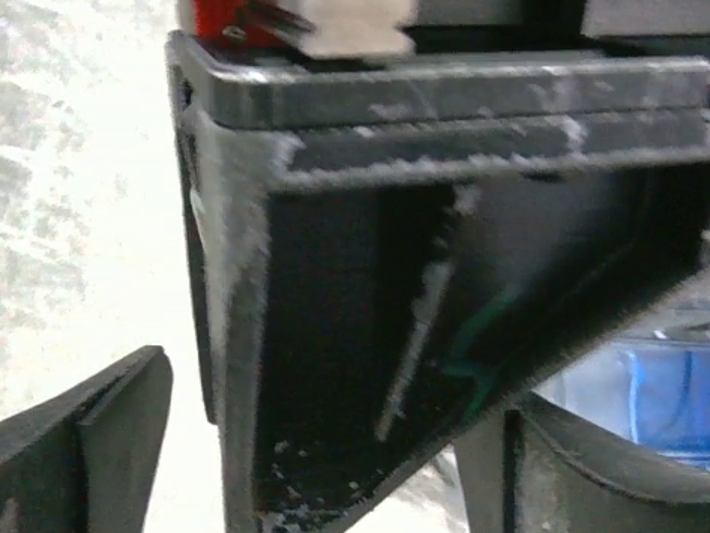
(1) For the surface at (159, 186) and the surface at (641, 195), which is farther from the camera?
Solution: Of the surface at (159, 186) and the surface at (641, 195), the one with the larger depth is the surface at (159, 186).
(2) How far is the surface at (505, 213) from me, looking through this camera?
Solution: The distance from the camera to the surface at (505, 213) is 79 mm.
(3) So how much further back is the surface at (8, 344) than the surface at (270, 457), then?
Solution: Behind the surface at (270, 457), at a greater camera distance, sits the surface at (8, 344), by 209 mm.
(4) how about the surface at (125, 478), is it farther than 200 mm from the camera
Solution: nope
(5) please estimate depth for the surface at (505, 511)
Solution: As far as I can tell, the surface at (505, 511) is 100 mm from the camera.
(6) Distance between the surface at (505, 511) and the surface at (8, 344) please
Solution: Measured in 3D, the distance from the surface at (505, 511) to the surface at (8, 344) is 273 mm.
